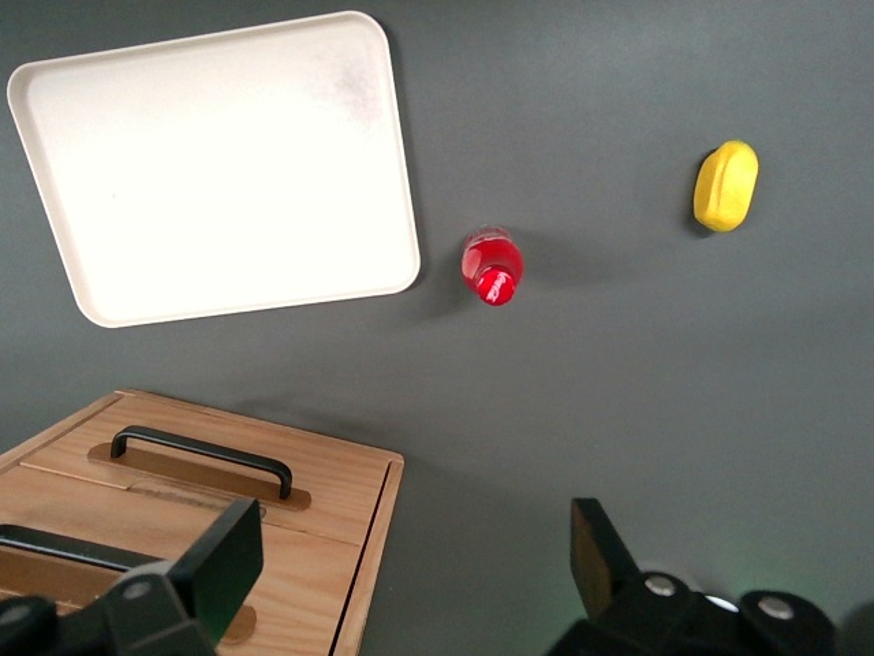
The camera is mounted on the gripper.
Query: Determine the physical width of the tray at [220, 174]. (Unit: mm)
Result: About 269 mm across.
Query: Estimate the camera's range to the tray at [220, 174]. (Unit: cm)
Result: The tray at [220, 174] sits about 52.9 cm away.
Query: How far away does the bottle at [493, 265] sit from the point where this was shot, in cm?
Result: Approximately 38.0 cm.
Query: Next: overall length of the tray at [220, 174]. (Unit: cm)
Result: It's about 37.7 cm long.
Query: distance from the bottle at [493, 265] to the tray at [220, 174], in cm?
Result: 32.1 cm or so.
